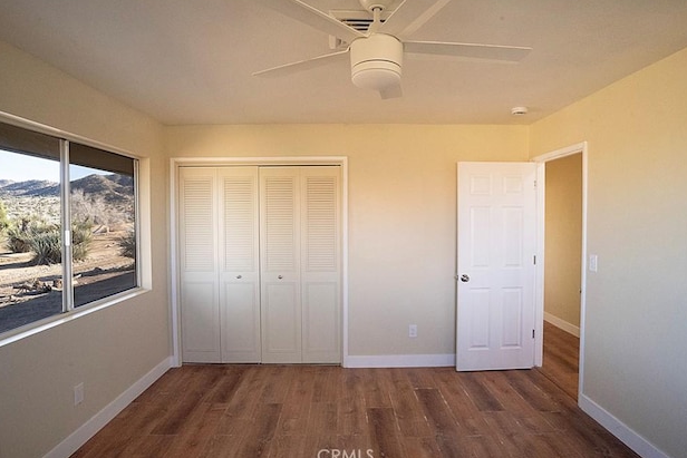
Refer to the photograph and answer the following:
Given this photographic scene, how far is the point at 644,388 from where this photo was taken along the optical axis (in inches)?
77.9

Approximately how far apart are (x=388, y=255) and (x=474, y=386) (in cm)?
137

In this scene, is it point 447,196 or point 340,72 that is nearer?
point 340,72

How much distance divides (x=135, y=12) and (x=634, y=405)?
3.53 meters

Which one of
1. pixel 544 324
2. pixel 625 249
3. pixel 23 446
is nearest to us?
pixel 23 446

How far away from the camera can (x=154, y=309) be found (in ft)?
9.83

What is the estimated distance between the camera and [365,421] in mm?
2343

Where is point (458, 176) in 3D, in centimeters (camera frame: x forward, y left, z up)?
(307, -110, 50)

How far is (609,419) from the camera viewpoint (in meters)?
2.22

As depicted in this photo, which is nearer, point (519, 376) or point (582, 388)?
point (582, 388)

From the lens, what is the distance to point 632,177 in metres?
2.06

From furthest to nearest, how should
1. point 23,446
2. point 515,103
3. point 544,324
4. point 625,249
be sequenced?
point 544,324 → point 515,103 → point 625,249 → point 23,446

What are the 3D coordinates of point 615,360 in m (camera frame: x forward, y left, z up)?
(2.19, -1.85, -0.90)

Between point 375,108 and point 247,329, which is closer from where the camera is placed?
point 375,108

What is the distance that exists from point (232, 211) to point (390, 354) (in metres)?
2.14

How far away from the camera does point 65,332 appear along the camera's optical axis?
2.03m

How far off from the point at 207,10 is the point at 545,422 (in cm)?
326

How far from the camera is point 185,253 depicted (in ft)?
10.8

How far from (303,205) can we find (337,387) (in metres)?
1.71

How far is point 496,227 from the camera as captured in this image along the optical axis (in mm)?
3089

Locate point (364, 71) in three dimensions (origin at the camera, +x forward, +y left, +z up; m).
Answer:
(1.24, -0.08, 0.60)

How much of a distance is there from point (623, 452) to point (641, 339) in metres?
0.72

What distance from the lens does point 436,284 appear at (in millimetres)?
3218
